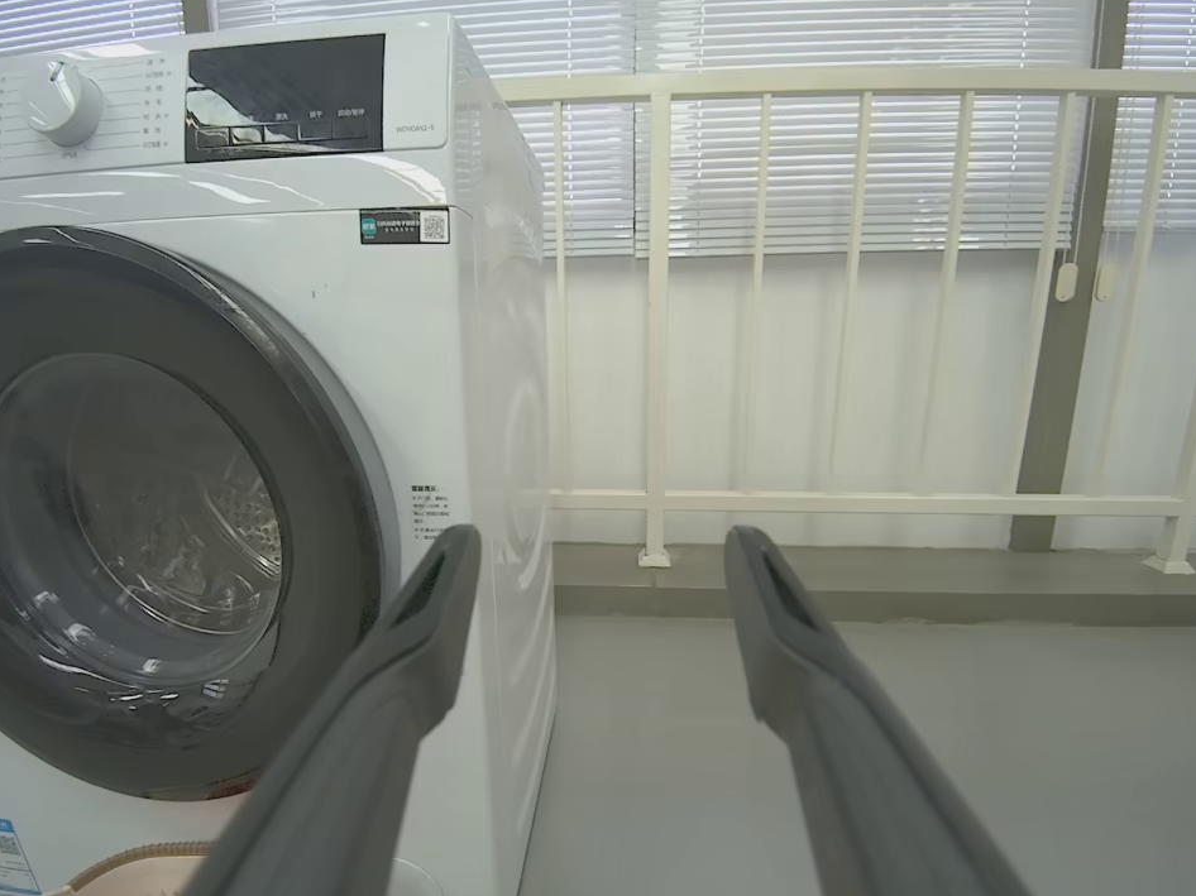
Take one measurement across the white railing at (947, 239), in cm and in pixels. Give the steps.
Actual span ≈ 83.2 cm
Edges: (947, 68), (947, 513)
Span in the image = 513 − 68 = 445 px
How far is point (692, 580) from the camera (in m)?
1.256
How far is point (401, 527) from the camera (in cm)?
48.4
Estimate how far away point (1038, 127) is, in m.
1.141
